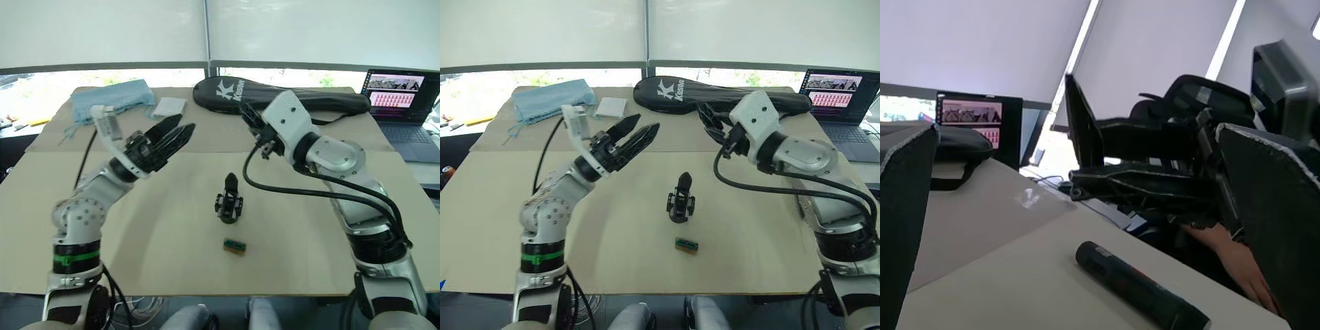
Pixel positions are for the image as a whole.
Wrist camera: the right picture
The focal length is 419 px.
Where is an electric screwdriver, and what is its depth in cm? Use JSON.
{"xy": [1141, 296], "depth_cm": 46.9}
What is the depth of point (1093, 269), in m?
0.509
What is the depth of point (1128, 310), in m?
0.462
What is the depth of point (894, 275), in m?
0.075
